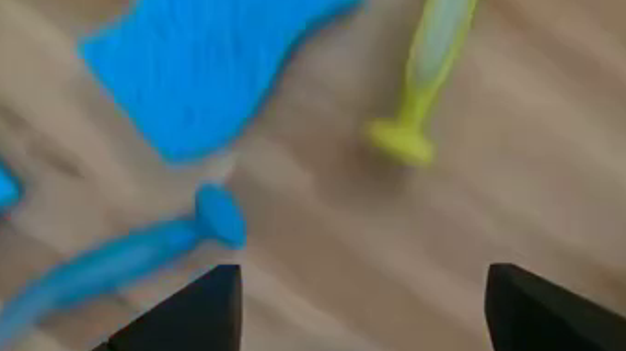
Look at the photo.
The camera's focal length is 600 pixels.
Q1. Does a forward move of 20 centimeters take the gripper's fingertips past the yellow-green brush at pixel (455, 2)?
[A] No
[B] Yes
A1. [B] Yes

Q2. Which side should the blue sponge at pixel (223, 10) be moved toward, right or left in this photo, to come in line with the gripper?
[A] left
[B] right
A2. [B] right

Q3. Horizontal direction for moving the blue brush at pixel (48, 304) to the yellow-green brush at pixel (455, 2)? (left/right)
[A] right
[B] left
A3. [A] right

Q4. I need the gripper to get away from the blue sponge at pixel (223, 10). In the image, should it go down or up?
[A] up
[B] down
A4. [B] down

